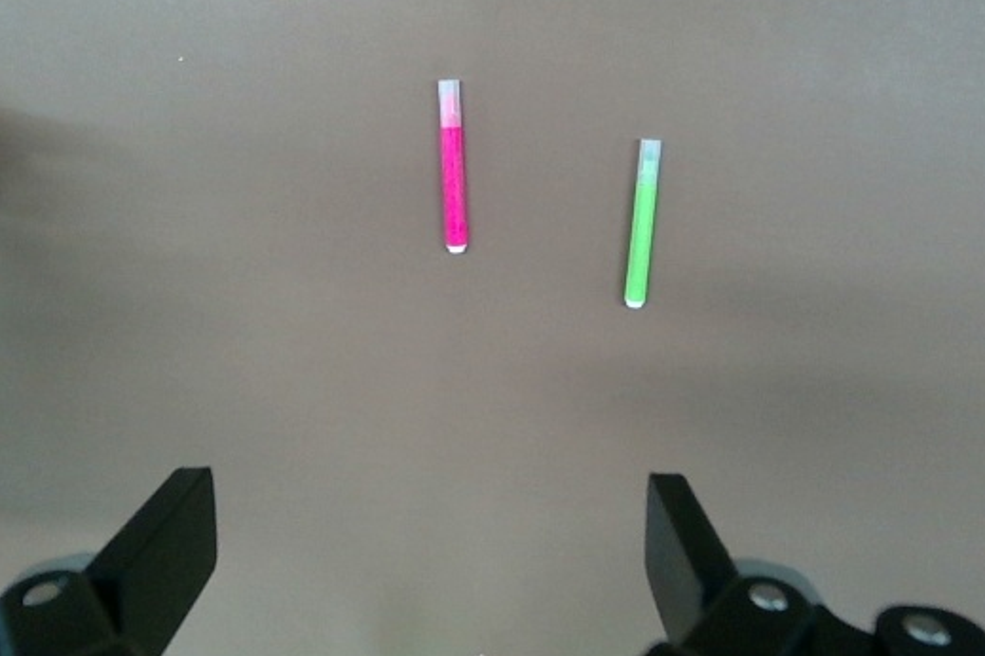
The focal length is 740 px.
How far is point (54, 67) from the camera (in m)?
0.56
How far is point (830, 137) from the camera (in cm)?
55.5
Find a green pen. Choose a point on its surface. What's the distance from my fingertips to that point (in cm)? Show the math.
Where the fingertips would meet: pixel (438, 491), depth ~ 16.4 cm
Green pen: pixel (648, 154), depth ~ 55.5 cm
Ahead = object depth - fingertip depth = 55.5 - 16.4 = 39.1 cm
Right of the fingertips ~ 13.3 cm
Down from the fingertips ~ -11.3 cm
Total distance = sqrt(ahead**2 + right**2 + down**2) = sqrt(39.1**2 + 13.3**2 + (-11.3)**2) = 42.8 cm
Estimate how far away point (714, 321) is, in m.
0.58
